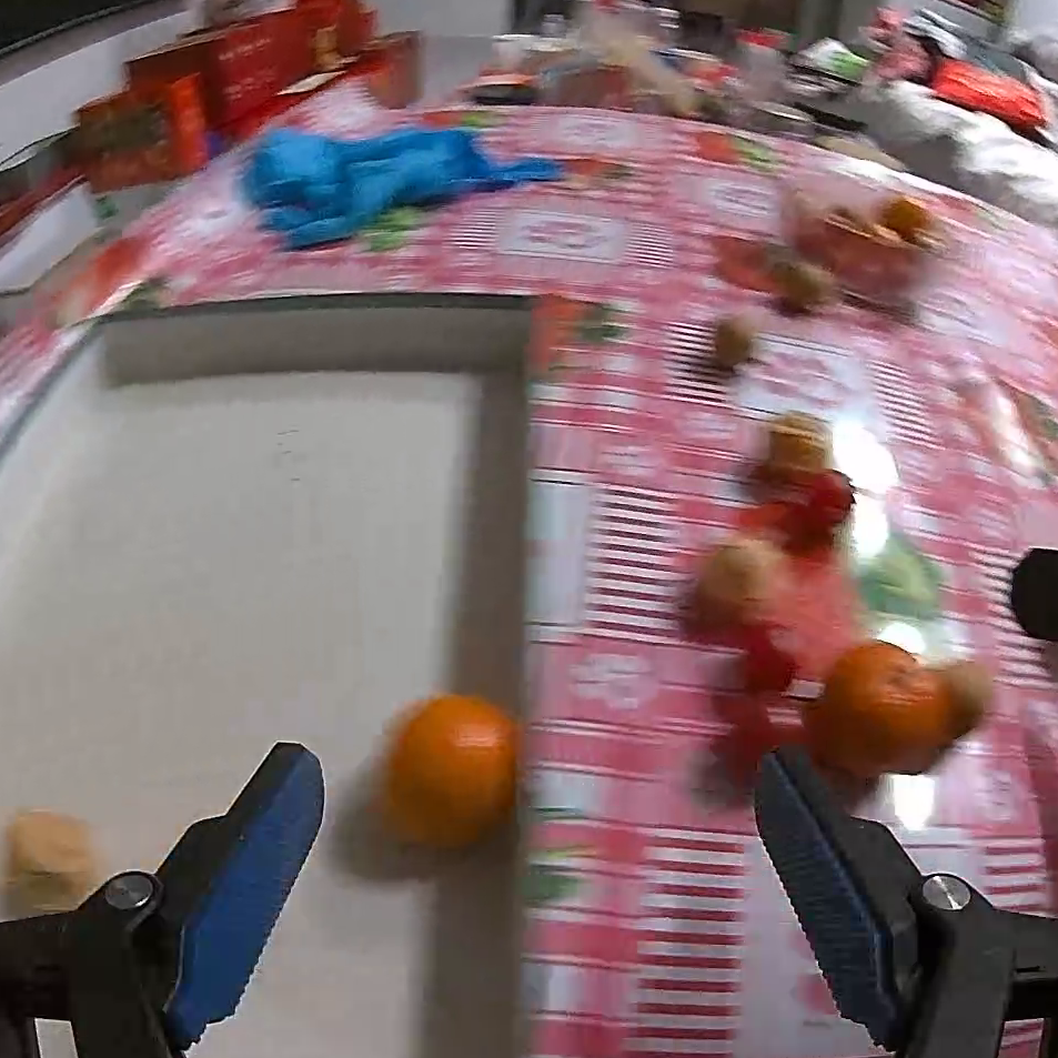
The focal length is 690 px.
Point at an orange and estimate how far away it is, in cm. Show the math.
Location: (451, 769)
Opposite edges: (375, 765), (518, 781)
Size in the image = √((518 − 375)² + (781 − 765)²) = 144 px
Real size ≈ 3.3 cm
Depth = focal length × real size / size in the image = 690 × 3.3 / 144 = 15.8 cm
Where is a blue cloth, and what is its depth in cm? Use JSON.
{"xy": [376, 173], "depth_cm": 37.5}
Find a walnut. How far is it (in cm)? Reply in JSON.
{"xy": [46, 858], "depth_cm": 12.6}
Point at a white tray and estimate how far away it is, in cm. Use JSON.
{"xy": [265, 501], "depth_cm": 23.2}
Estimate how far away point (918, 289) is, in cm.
34.3
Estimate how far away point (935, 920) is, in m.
0.064
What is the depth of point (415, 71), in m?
2.332
